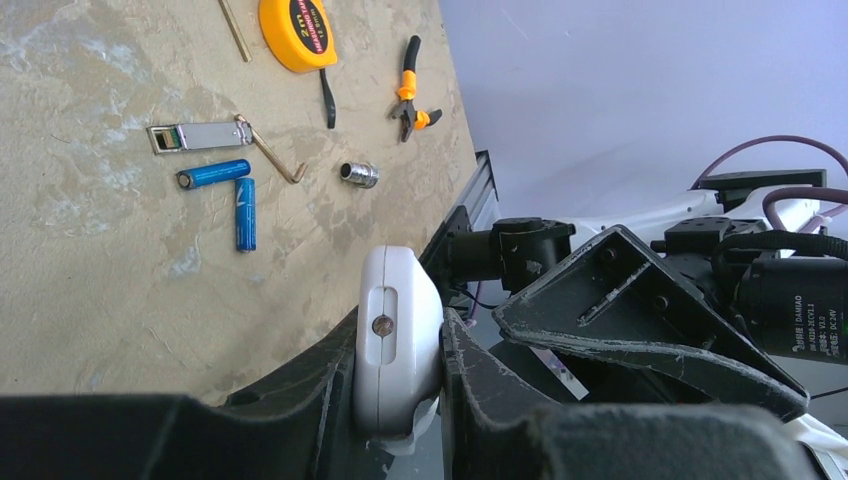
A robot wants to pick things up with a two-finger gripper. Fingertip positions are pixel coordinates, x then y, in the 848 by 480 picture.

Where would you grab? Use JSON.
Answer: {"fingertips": [[352, 196], [353, 152]]}

